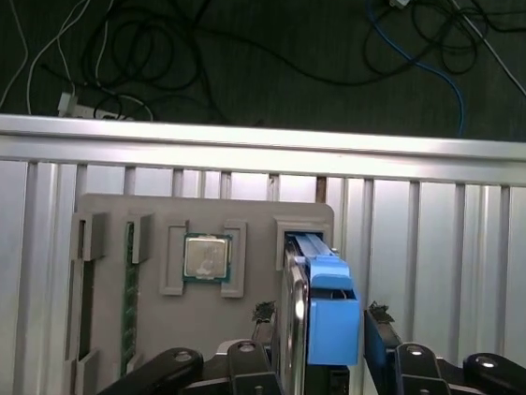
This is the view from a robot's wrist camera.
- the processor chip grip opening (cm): 3.4
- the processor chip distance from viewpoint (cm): 28.8
